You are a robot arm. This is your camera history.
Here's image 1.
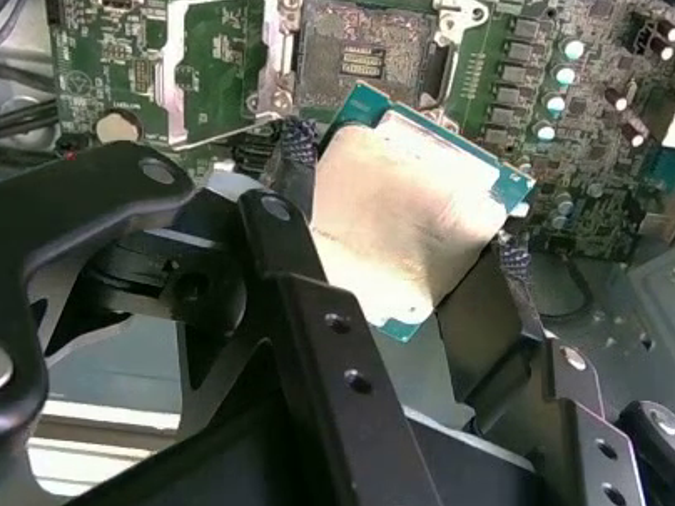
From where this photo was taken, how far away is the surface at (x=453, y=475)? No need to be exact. 3 in from the camera.
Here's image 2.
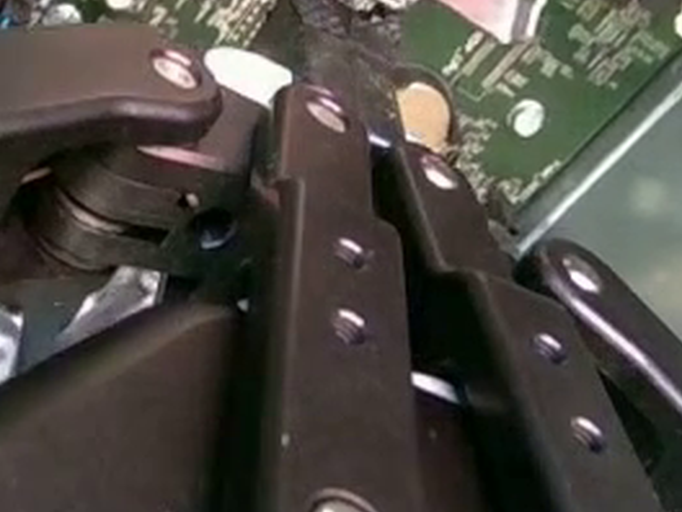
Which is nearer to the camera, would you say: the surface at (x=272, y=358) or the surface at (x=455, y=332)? The surface at (x=272, y=358), I think.
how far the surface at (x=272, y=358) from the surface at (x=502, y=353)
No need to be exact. Approximately 1 in.
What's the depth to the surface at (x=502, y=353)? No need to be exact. Around 4 in.
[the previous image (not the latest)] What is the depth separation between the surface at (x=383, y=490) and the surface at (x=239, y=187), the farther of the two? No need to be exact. 2 in farther.
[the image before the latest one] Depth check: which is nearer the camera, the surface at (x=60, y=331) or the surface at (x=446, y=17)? I'd say the surface at (x=60, y=331).
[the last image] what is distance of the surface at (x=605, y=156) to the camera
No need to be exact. Roughly 9 in from the viewpoint.
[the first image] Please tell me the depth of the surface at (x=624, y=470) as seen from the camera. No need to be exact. Around 4 in.
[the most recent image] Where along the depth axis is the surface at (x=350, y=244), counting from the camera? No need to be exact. It's about 4 in away.
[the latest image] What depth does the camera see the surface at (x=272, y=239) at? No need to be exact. I'd say 4 in.
